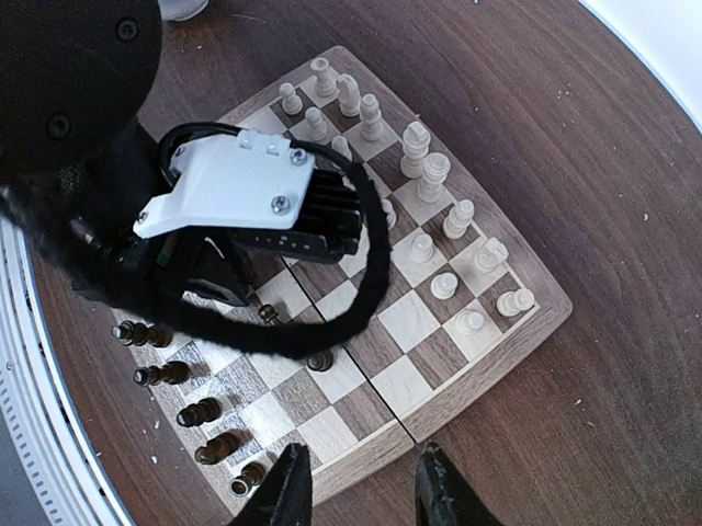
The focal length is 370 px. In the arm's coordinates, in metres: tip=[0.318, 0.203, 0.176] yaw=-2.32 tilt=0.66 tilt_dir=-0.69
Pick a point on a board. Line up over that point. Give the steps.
Board: at (400, 380)
Where the gripper would land: (373, 398)
Gap right in the picture ≈ 0.018 m
Gap up in the picture ≈ 0.011 m
Picture right, in the arm's axes = (cos(yaw), sin(yaw)) = (cos(-2.32), sin(-2.32)) = (-0.681, -0.732)
Picture up, in the arm's axes = (-sin(yaw), cos(yaw)) = (0.732, -0.681)
Move = gap right * picture right + gap up * picture up = 0.018 * (-0.681, -0.732) + 0.011 * (0.732, -0.681) = (-0.004, -0.021) m
Target = tip + move = (0.318, 0.203) + (-0.004, -0.021) = (0.314, 0.182) m
Length of the move = sqrt((-0.004)^2 + (-0.021)^2) = 0.021 m
Lined up to begin with (within 0.02 m)? 0.021 >= 0.02, so no
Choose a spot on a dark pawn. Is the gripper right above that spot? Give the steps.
Dark pawn: at (203, 411)
Where the gripper would land: (373, 398)
Gap right in the picture ≈ -0.109 m
Gap up in the picture ≈ -0.011 m
Picture right, in the arm's axes = (cos(yaw), sin(yaw)) = (cos(-2.32), sin(-2.32)) = (-0.681, -0.732)
Picture up, in the arm's axes = (-sin(yaw), cos(yaw)) = (0.732, -0.681)
Move = gap right * picture right + gap up * picture up = -0.109 * (-0.681, -0.732) + (-0.011) * (0.732, -0.681) = (0.066, 0.087) m
Target = tip + move = (0.318, 0.203) + (0.066, 0.087) = (0.384, 0.290) m
Length of the move = sqrt(0.066^2 + 0.087^2) = 0.109 m
Lined up (within 0.02 m)? 0.109 >= 0.02, so no
